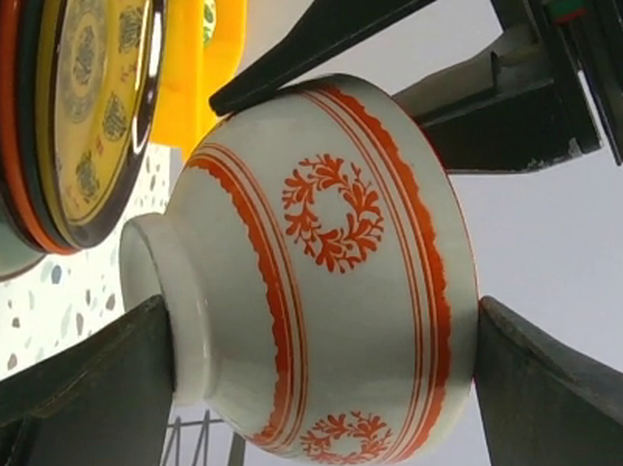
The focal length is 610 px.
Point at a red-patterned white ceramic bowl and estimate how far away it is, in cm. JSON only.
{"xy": [306, 253], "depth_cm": 13.0}
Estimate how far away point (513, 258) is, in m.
0.73
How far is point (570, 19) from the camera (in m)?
0.13
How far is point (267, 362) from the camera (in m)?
0.13
